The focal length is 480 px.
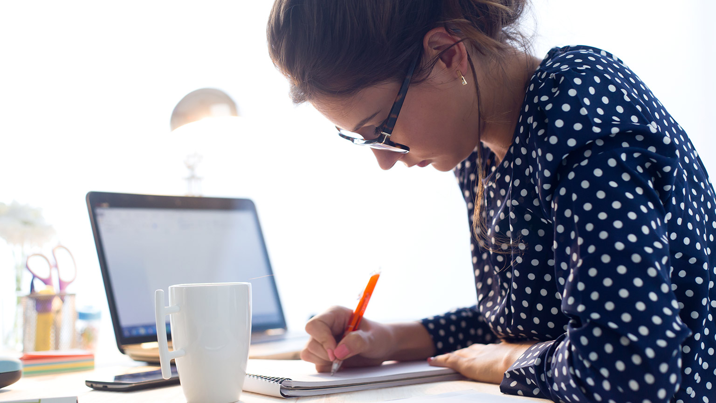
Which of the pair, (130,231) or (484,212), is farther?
(130,231)

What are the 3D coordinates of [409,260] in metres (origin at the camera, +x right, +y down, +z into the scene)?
(0.18, 0.21, 1.71)

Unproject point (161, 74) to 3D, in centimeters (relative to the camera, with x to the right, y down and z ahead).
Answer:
(-62, -40, 152)

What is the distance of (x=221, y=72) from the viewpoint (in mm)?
1625

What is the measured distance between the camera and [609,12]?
63.4 inches

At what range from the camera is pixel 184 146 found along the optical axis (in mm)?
1398

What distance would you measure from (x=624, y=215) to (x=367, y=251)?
4.23ft

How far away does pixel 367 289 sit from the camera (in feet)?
2.34

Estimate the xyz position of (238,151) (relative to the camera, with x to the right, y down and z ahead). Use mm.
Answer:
(-415, -174, 1661)

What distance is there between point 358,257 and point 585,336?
127 centimetres

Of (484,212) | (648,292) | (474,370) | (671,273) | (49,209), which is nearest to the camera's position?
(648,292)

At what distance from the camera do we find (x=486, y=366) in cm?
66

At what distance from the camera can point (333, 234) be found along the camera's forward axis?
1727 millimetres

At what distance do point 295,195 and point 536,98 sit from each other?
122 cm

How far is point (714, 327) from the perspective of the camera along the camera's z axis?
579mm

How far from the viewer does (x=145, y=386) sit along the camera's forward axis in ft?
2.10

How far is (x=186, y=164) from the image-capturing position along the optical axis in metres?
1.34

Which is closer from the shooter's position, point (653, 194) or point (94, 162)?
point (653, 194)

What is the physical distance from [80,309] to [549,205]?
3.23 feet

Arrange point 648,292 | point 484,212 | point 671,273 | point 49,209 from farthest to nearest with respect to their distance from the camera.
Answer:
point 49,209
point 484,212
point 671,273
point 648,292

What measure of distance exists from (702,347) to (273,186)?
1.36m

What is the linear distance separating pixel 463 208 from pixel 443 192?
0.10 m

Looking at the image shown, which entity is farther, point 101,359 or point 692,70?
point 692,70
